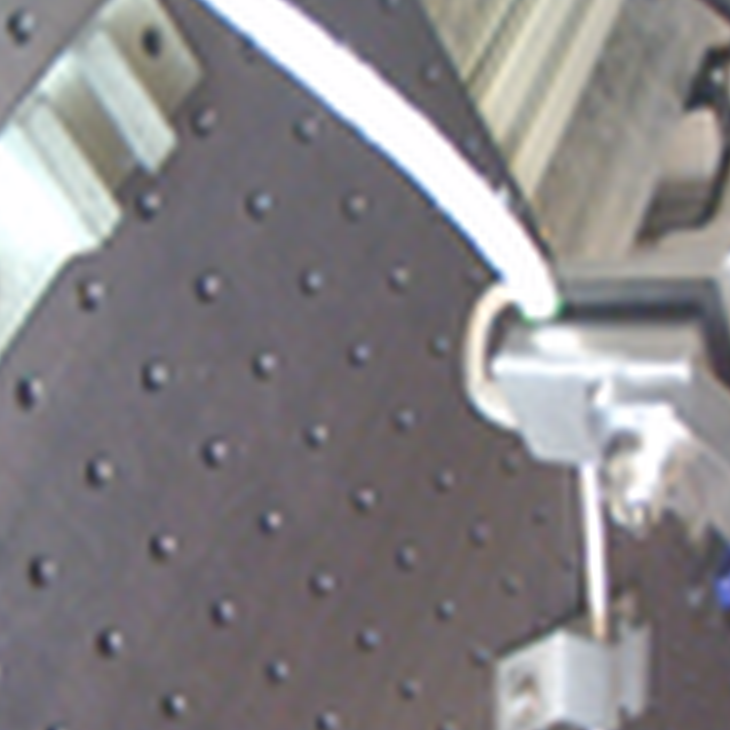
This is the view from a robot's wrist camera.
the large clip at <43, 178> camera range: 18 cm.
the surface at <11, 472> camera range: 20 cm.
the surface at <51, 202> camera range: 19 cm.
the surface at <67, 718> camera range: 21 cm.
